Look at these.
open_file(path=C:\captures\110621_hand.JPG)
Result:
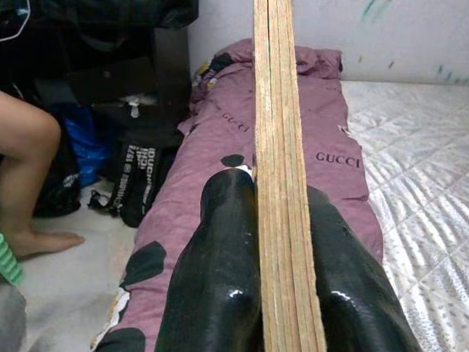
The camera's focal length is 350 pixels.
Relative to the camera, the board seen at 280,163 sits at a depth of 0.071 meters.
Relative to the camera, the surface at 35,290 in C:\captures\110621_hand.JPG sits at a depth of 1.012 meters.
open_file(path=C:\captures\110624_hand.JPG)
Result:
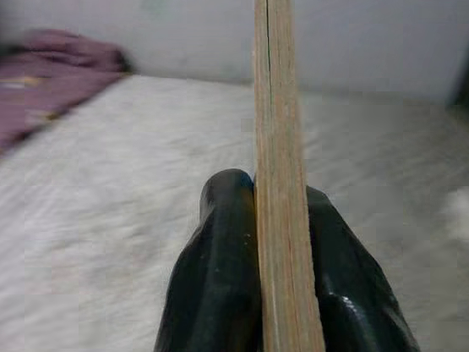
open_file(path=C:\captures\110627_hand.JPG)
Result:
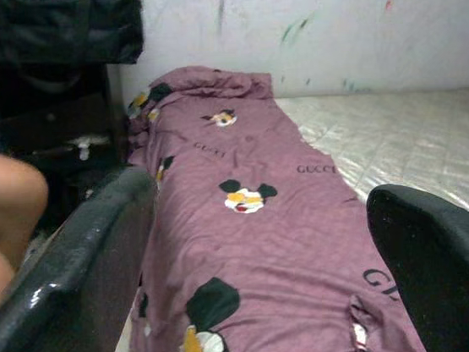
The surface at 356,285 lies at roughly 0.568 meters from the camera.
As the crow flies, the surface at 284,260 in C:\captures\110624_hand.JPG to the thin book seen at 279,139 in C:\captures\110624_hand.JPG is 0.025 meters.
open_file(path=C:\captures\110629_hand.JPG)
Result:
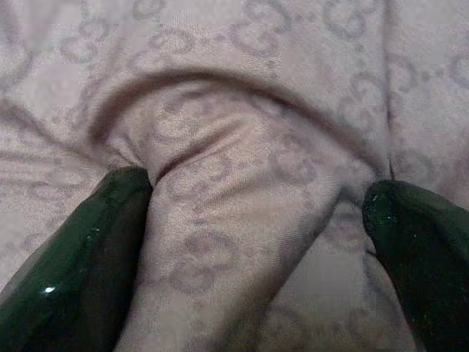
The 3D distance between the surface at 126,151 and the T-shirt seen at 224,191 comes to 0.033 meters.
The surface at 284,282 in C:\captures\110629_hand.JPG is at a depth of 0.080 meters.
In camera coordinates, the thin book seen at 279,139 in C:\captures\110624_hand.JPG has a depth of 0.073 meters.
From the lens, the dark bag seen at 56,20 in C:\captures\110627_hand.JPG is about 0.833 meters away.
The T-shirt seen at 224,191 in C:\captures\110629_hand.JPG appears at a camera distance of 0.078 meters.
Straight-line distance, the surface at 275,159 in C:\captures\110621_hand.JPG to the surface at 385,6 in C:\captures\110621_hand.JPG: 1.399 meters.
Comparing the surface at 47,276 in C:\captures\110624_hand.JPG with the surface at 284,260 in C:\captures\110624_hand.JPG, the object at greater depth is the surface at 47,276 in C:\captures\110624_hand.JPG.
